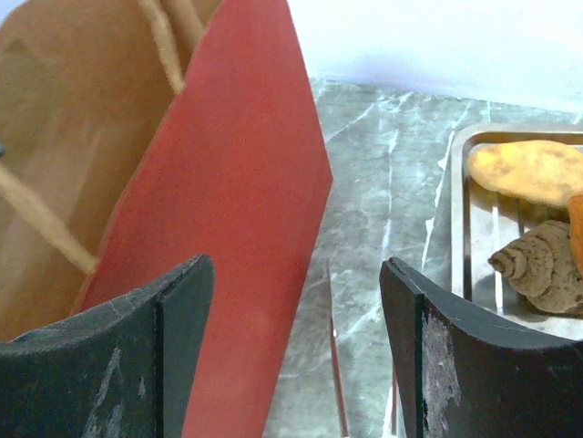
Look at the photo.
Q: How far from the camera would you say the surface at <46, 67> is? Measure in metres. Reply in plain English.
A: Along the camera's viewing axis, the surface at <46, 67> is 0.210 meters out.
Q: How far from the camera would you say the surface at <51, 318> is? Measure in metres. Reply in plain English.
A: Along the camera's viewing axis, the surface at <51, 318> is 0.217 meters out.
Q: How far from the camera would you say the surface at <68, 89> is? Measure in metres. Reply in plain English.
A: Along the camera's viewing axis, the surface at <68, 89> is 0.220 meters out.
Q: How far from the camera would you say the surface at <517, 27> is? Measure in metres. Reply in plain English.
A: Along the camera's viewing axis, the surface at <517, 27> is 0.349 meters out.
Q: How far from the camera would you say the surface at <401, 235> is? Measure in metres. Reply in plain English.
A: Along the camera's viewing axis, the surface at <401, 235> is 0.385 meters out.
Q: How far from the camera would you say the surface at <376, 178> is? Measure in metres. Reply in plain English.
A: Along the camera's viewing axis, the surface at <376, 178> is 0.417 meters out.
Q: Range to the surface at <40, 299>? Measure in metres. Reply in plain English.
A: Relative to the camera, the surface at <40, 299> sits at a depth of 0.216 meters.
